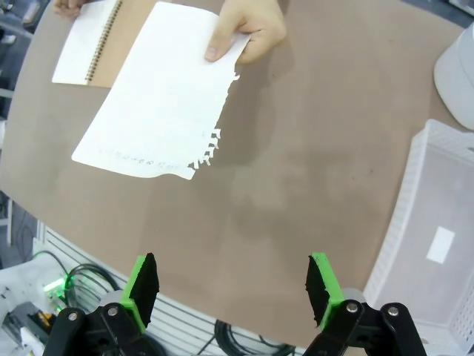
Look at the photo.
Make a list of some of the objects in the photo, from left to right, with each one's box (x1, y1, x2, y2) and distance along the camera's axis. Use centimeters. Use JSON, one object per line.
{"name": "spiral notebook", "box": [52, 0, 156, 88], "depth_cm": 45.4}
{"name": "white plastic container", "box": [364, 120, 474, 356], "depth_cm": 32.0}

